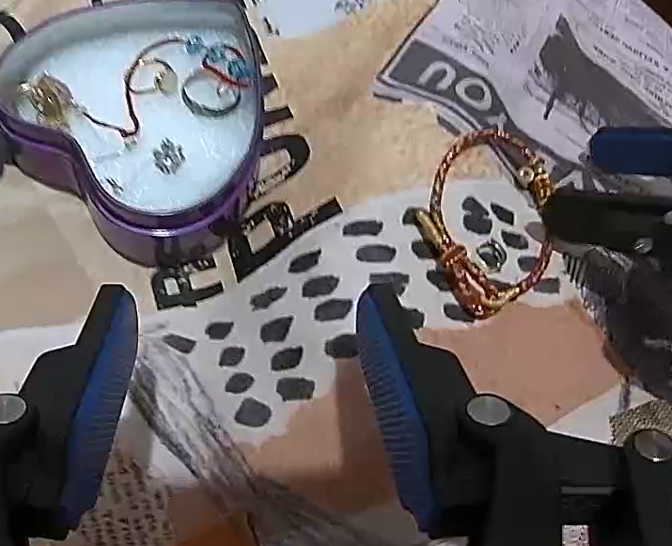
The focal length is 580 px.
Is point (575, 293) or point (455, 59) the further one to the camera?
point (455, 59)

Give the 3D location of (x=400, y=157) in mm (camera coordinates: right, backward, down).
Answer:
(22, -191, -38)

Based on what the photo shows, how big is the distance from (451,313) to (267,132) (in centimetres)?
10.7

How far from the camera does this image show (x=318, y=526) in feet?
0.433

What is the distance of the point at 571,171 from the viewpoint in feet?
0.705

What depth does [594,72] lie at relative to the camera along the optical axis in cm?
28.0

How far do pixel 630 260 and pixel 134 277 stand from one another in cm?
17.5

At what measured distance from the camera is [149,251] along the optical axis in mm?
183

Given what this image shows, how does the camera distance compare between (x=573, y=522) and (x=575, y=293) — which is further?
(x=575, y=293)

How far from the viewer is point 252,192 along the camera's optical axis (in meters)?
0.209

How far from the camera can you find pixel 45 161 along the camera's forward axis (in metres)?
0.179

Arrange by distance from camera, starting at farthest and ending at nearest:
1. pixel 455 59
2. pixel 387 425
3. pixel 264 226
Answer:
1. pixel 455 59
2. pixel 264 226
3. pixel 387 425

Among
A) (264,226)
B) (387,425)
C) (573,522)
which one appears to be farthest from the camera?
(264,226)

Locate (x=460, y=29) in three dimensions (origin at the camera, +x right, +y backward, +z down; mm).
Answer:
(56, -230, -102)

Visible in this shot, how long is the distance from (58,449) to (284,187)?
5.60 inches

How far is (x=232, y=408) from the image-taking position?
162 mm

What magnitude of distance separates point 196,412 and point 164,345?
0.026m

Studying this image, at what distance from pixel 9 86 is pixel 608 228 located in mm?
206

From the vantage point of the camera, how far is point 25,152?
17.9 centimetres

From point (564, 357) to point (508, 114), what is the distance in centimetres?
10.5

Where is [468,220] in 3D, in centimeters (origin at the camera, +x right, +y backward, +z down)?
(4.3, -18.6, -1.6)

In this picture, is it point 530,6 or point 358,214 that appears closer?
point 358,214

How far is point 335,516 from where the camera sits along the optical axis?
0.133 metres
